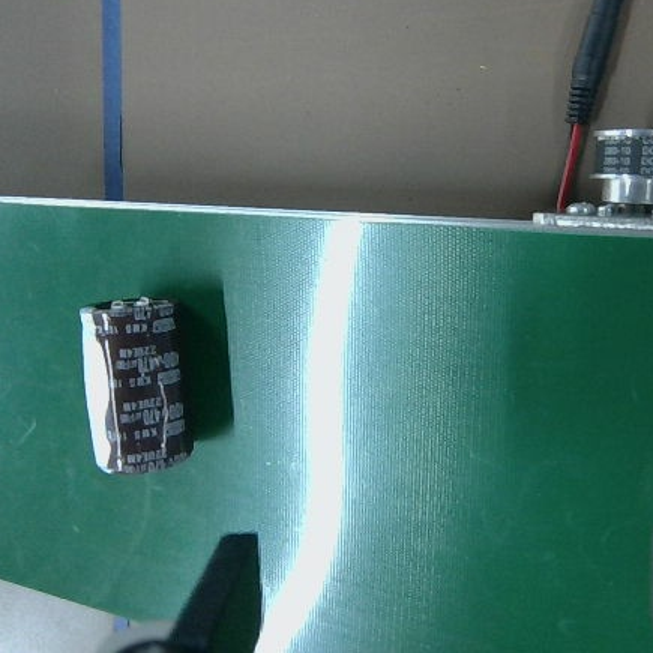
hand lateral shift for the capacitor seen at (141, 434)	left: 94 mm
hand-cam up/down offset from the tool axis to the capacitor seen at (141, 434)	up: 9 mm
